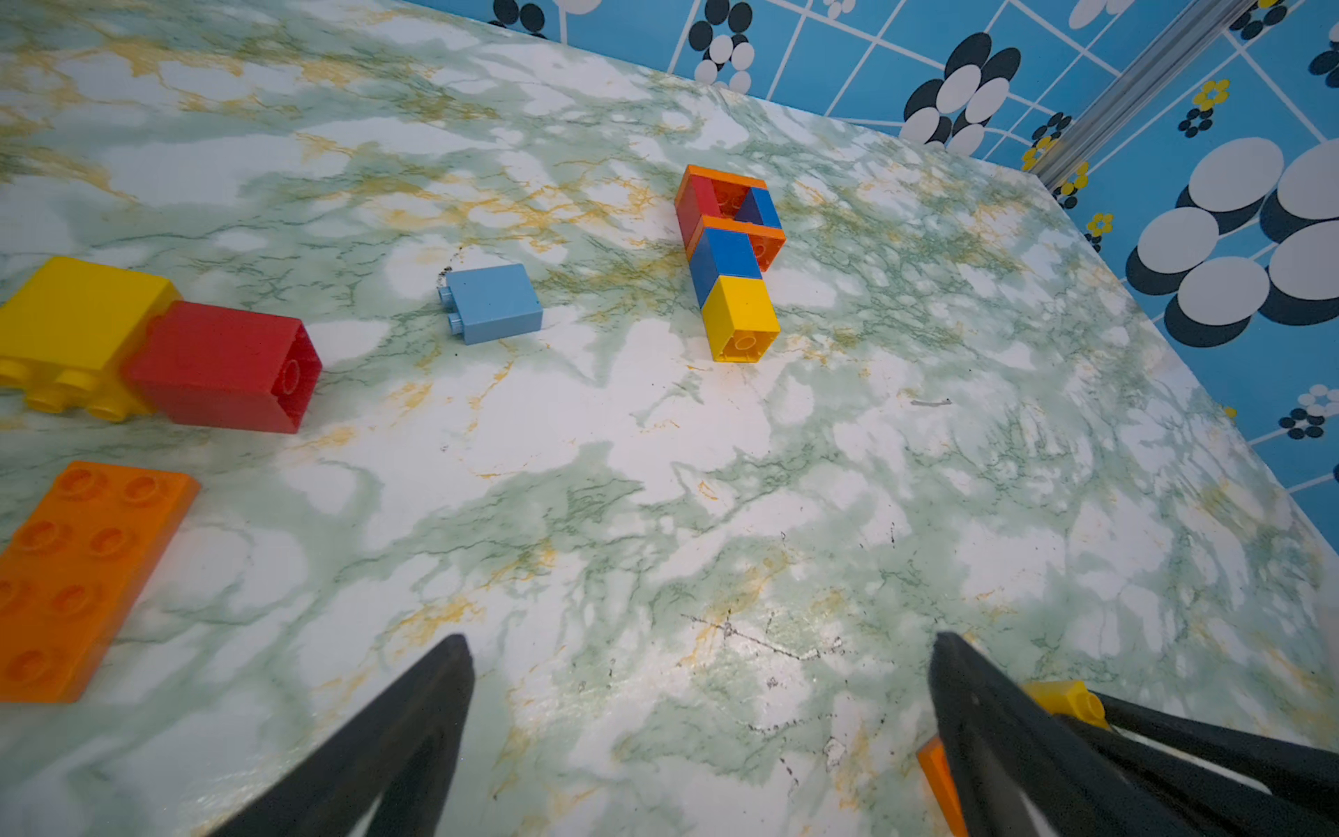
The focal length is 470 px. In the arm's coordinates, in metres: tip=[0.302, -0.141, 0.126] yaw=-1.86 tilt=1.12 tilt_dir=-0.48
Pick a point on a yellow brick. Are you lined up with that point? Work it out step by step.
Yellow brick: at (741, 323)
Going straight down, the gripper lands at: (583, 701)
Offset right in the picture ≈ 0.062 m
Offset up in the picture ≈ 0.176 m
Picture right, in the arm's axes = (cos(yaw), sin(yaw)) = (cos(-1.86), sin(-1.86)) = (-0.285, -0.958)
Picture up, in the arm's axes = (-sin(yaw), cos(yaw)) = (0.958, -0.285)
Move = offset right × picture right + offset up × picture up = 0.062 × (-0.285, -0.958) + 0.176 × (0.958, -0.285) = (0.151, -0.110) m
Goal = tip + move = (0.302, -0.141) + (0.151, -0.110) = (0.453, -0.251) m
Length of the move = √(0.151² + (-0.110)²) = 0.187 m
Lined up (within 0.02 m)? 0.187 ≥ 0.02, so no
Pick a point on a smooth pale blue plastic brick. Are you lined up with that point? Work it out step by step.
Smooth pale blue plastic brick: at (490, 300)
Going straight down, the gripper lands at: (583, 701)
Offset right in the picture ≈ -0.072 m
Offset up in the picture ≈ 0.160 m
Picture right, in the arm's axes = (cos(yaw), sin(yaw)) = (cos(-1.86), sin(-1.86)) = (-0.285, -0.958)
Picture up, in the arm's axes = (-sin(yaw), cos(yaw)) = (0.958, -0.285)
Move = offset right × picture right + offset up × picture up = -0.072 × (-0.285, -0.958) + 0.160 × (0.958, -0.285) = (0.174, 0.023) m
Goal = tip + move = (0.302, -0.141) + (0.174, 0.023) = (0.476, -0.118) m
Length of the move = √(0.174² + 0.023²) = 0.176 m
Lined up (within 0.02 m)? 0.176 ≥ 0.02, so no
